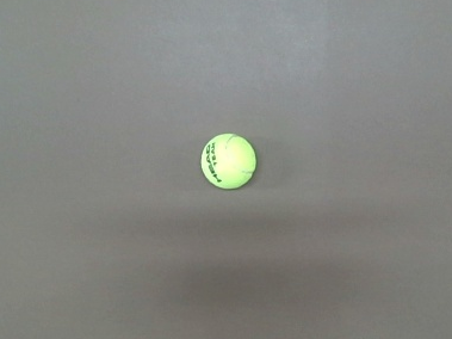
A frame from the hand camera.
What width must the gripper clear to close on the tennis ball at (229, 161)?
about 2.5 inches
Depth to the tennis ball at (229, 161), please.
about 21.2 inches
